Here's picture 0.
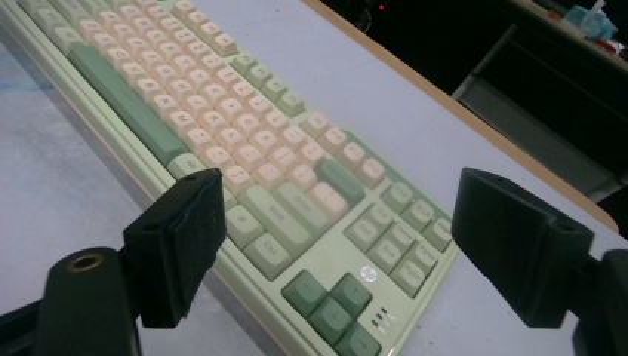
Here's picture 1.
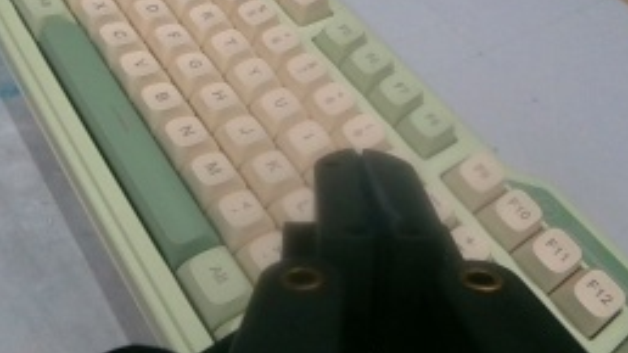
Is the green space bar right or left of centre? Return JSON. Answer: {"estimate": "left"}
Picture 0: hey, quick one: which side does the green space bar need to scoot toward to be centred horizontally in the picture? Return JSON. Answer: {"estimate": "right"}
